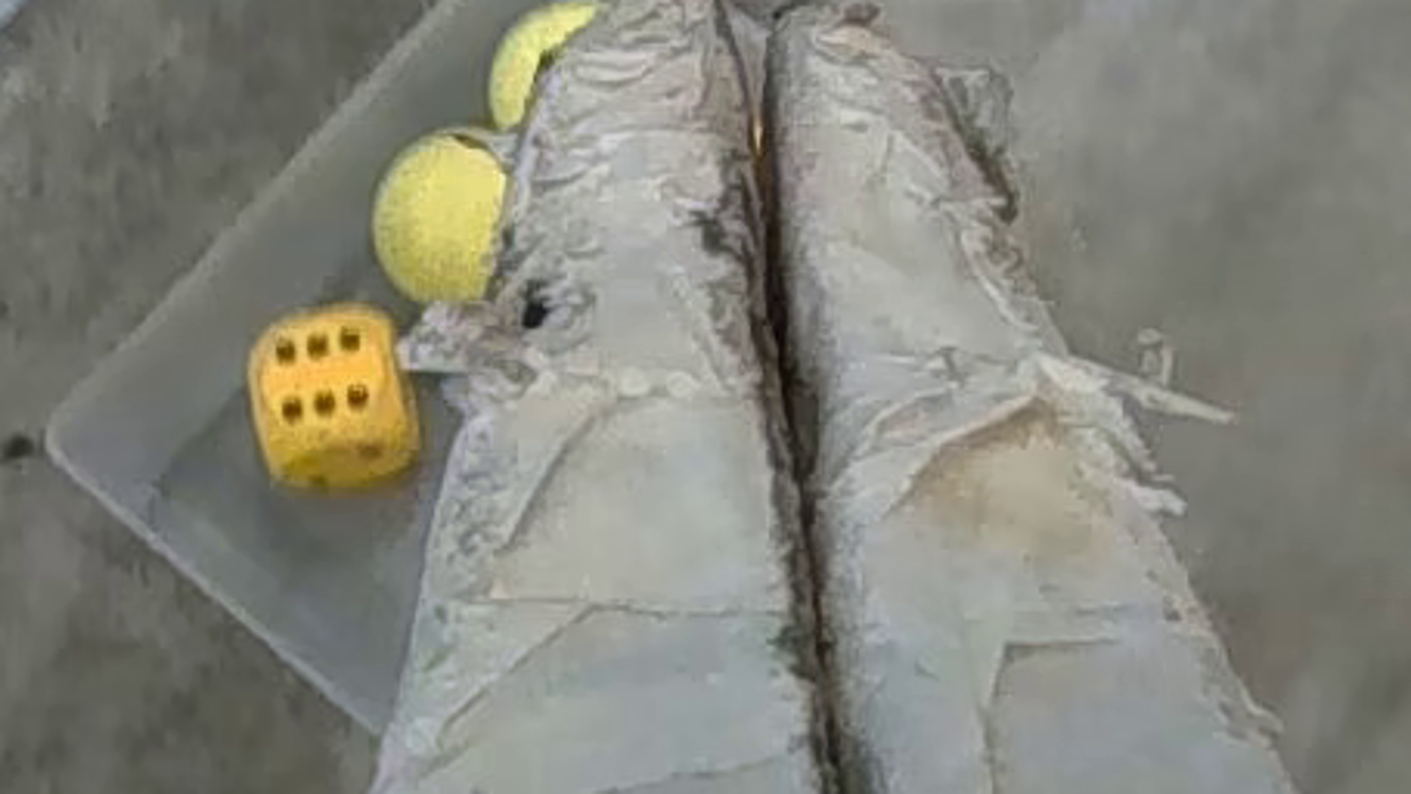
I'd like the distance from the camera to the yellow die at pixel (327, 373). [millimeters] Tell me briefly.
=> The yellow die at pixel (327, 373) has a depth from the camera of 681 mm.
Looking at the yellow die at pixel (327, 373), how wide is it, in millimeters? Tell me briefly.
=> The width of the yellow die at pixel (327, 373) is 51 mm.
